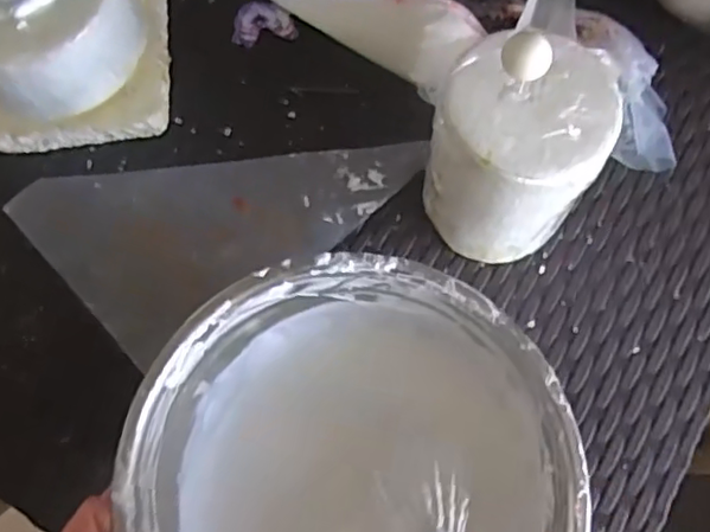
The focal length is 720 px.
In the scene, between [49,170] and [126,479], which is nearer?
[126,479]

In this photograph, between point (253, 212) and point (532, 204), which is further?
point (253, 212)

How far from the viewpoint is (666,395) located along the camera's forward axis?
0.511 m

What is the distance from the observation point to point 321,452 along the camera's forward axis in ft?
1.520

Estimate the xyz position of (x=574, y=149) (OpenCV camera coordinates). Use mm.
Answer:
(121, -64, 399)

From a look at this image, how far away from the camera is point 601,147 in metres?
0.403

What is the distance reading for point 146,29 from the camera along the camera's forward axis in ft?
1.850

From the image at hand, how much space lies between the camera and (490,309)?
419 millimetres

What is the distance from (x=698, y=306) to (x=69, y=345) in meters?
0.447

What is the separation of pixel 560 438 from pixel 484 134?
17.1 centimetres

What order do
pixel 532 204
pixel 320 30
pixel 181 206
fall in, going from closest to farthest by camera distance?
pixel 532 204 < pixel 181 206 < pixel 320 30

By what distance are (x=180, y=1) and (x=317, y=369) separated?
1.125ft

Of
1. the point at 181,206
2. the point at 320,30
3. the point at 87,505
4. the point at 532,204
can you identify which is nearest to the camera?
the point at 87,505

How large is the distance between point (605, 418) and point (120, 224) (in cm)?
36.7

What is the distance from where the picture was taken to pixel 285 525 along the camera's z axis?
1.469ft

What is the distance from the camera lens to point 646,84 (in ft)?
1.759

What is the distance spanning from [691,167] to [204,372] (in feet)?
1.291

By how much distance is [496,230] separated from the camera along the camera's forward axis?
0.472 metres

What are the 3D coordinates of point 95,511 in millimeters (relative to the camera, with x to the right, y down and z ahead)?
(-135, 127, 383)

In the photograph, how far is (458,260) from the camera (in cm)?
54.1

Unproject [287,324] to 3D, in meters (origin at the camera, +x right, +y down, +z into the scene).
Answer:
(-0.044, 0.038, 0.478)

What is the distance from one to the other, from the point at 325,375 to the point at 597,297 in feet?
0.683

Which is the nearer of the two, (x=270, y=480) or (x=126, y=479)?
(x=126, y=479)
